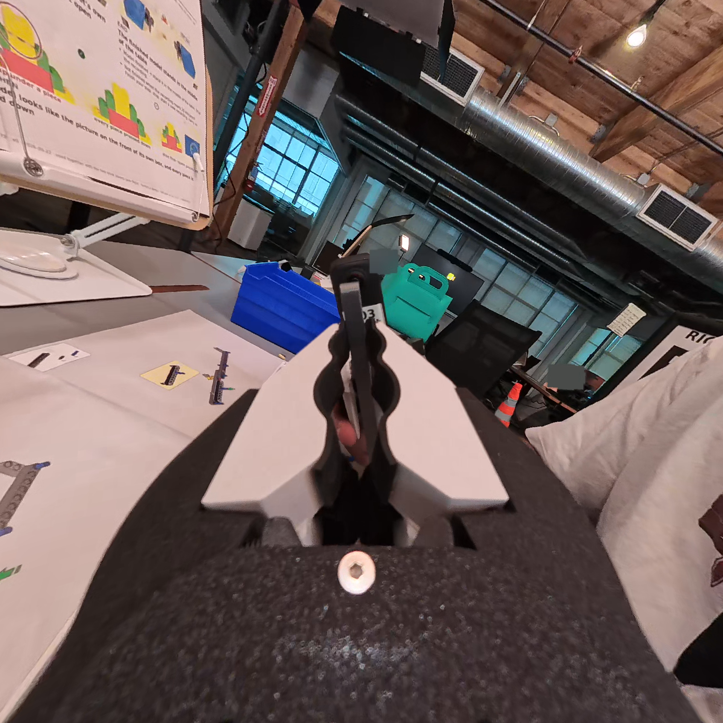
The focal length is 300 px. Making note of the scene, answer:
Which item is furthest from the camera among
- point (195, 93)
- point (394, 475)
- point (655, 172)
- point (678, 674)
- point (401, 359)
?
point (655, 172)

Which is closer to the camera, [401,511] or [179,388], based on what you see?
[401,511]

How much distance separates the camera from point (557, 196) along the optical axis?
4.80 m

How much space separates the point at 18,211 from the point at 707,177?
6183mm

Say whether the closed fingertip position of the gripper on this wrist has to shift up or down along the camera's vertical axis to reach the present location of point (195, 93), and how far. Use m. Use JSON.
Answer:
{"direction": "up", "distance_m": 0.349}

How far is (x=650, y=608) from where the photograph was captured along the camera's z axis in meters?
0.27

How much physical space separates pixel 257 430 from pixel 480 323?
154.8 cm

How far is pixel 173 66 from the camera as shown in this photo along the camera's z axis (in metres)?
0.37

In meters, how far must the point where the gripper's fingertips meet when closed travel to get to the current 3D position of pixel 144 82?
0.42

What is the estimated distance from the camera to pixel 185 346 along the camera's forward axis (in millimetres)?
381

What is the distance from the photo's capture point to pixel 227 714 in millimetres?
37

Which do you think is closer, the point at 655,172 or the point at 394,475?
the point at 394,475

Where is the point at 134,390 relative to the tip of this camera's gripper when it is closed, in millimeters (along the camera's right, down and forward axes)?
(-204, 41, 121)

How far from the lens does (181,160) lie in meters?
0.41

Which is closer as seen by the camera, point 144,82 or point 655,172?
point 144,82

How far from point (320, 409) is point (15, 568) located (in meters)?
0.17

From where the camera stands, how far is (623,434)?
0.38 m

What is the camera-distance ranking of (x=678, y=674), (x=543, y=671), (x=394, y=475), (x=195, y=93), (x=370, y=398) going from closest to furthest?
(x=543, y=671)
(x=394, y=475)
(x=370, y=398)
(x=678, y=674)
(x=195, y=93)

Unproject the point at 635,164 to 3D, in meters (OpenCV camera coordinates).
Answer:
(3.137, -2.256, 3.478)

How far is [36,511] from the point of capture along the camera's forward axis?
160mm

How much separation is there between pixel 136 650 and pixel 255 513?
2.4cm

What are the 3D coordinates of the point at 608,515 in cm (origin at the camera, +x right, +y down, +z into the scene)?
(28.2, 17.6, 34.7)

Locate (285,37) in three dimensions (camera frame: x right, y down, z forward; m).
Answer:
(-0.892, -3.790, 3.548)

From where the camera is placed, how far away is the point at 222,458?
7.3cm

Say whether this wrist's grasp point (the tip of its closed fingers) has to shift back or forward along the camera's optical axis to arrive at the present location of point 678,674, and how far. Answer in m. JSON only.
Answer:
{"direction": "forward", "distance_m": 0.083}

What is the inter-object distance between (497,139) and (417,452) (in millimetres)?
4122

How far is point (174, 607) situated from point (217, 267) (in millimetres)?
865
